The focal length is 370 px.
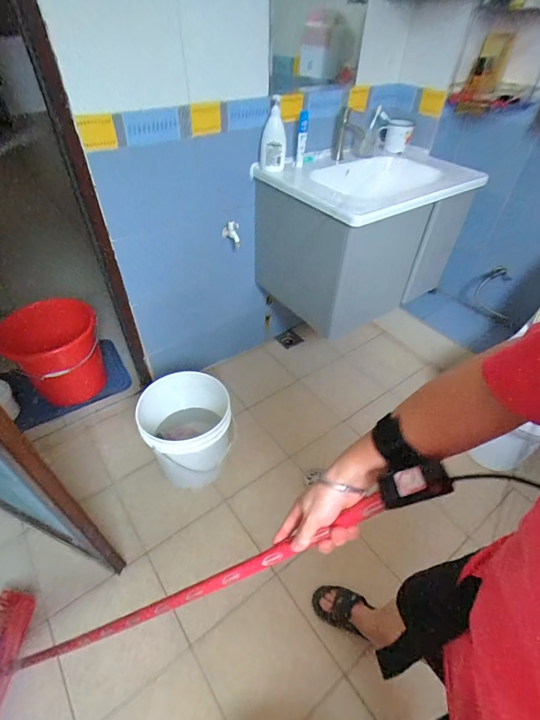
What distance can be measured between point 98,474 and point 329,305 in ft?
4.073

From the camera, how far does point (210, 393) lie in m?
1.337

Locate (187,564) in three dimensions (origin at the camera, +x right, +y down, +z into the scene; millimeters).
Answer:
(-248, 611, 1095)

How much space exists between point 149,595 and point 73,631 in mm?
205

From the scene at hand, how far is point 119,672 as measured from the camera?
96.4cm

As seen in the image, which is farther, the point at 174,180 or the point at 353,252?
the point at 353,252

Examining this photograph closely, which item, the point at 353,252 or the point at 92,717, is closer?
the point at 92,717

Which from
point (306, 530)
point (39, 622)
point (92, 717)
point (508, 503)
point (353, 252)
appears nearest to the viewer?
point (306, 530)

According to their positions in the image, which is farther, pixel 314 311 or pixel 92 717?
pixel 314 311

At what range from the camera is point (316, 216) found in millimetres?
1278

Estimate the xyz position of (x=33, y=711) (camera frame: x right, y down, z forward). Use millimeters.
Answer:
(-576, 855, 888)

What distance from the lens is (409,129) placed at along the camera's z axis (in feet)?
5.315

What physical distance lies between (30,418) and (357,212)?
1.446 m

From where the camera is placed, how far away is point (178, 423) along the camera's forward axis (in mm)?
1357

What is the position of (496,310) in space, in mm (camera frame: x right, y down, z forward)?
(1116, -243, 1803)

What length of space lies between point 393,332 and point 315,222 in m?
0.851

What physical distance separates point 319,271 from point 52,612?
1.507m

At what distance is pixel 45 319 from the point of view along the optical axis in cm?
136.5

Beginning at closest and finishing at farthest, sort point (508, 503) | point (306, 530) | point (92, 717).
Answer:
point (306, 530) → point (92, 717) → point (508, 503)

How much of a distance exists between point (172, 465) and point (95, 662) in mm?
531

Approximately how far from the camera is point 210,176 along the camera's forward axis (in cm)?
131.5

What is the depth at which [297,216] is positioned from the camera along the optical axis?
4.302 feet

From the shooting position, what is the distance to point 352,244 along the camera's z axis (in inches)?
57.65
